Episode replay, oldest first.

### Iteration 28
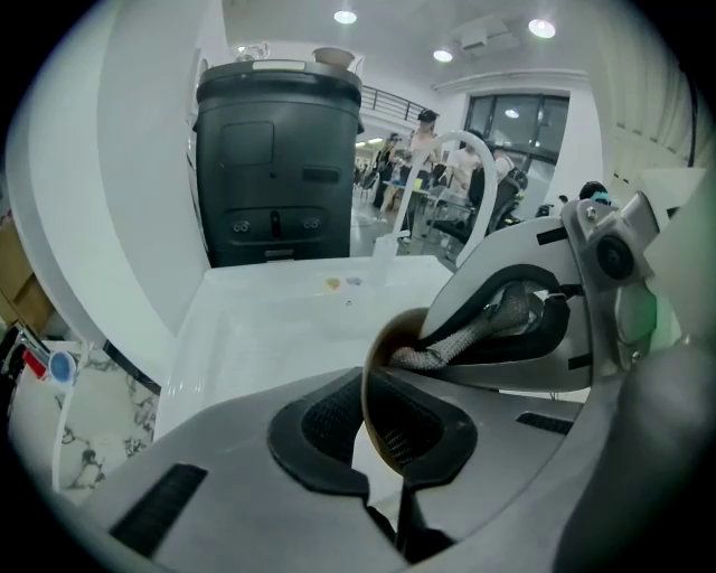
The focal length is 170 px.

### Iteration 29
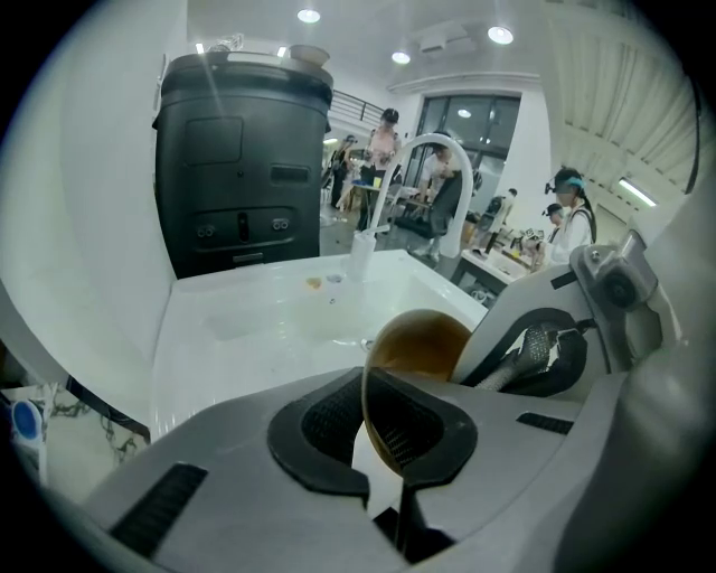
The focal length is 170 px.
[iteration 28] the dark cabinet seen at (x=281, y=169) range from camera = 42 cm
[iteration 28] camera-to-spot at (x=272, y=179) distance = 42 cm
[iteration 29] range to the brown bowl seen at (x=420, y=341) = 14 cm
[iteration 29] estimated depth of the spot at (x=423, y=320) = 14 cm
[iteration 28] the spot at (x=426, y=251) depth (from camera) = 202 cm
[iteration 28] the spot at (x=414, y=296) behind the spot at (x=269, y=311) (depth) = 16 cm
